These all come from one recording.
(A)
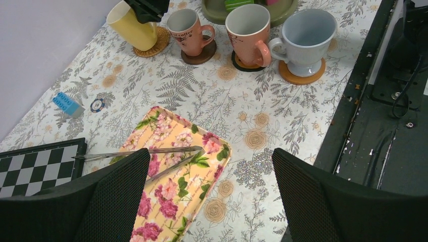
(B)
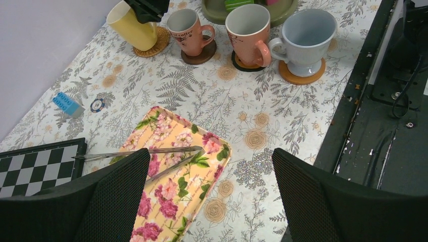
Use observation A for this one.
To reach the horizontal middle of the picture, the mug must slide left.
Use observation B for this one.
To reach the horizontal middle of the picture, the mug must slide left.
